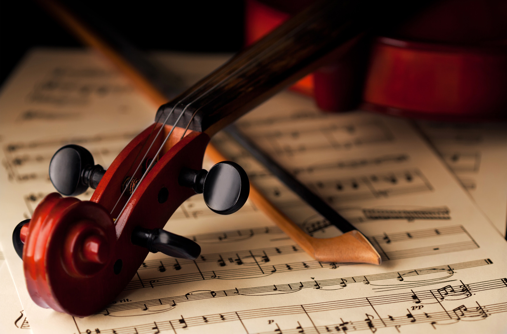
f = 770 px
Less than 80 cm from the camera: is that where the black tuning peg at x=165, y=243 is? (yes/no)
Yes.
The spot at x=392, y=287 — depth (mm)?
386 mm.
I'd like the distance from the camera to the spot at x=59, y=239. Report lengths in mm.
322 mm.
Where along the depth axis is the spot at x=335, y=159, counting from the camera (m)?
0.510 m.
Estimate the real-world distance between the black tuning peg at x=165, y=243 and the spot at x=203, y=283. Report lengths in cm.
5.0 cm.
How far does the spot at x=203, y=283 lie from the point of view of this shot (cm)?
38.7 cm.
